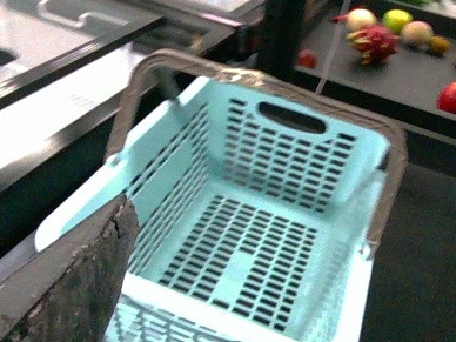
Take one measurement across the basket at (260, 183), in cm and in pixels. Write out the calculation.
Real span ≈ 28.3 cm
Edge pixels: (88, 180), (368, 281)
Apparent span = sqrt((368 - 88)^2 + (281 - 180)^2) = 298 px
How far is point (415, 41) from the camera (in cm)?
145.8
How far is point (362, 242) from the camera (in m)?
0.438
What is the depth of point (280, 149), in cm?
70.5
